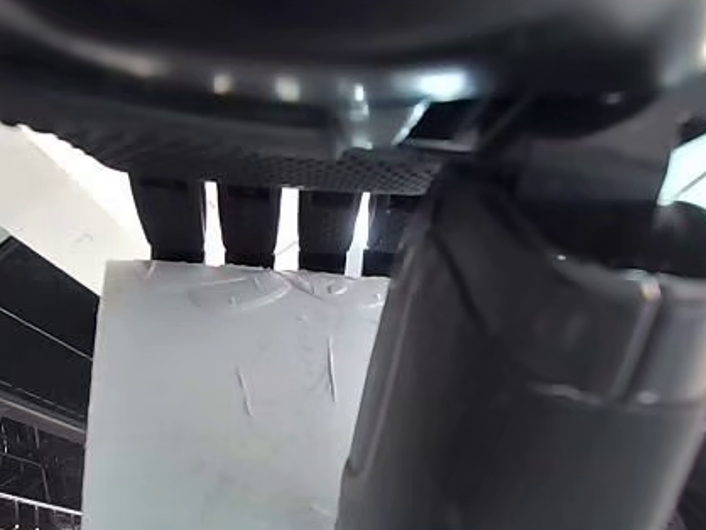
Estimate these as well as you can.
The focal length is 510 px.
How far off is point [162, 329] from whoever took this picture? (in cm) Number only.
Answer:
11.2
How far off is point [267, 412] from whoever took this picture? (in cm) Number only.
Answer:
11.2
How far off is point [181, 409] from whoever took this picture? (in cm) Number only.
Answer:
10.9
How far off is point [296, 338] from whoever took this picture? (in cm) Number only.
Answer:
11.7
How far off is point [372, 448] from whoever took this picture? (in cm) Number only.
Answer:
7.3
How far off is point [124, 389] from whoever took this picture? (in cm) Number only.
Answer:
10.6
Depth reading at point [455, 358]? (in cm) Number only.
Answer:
5.5
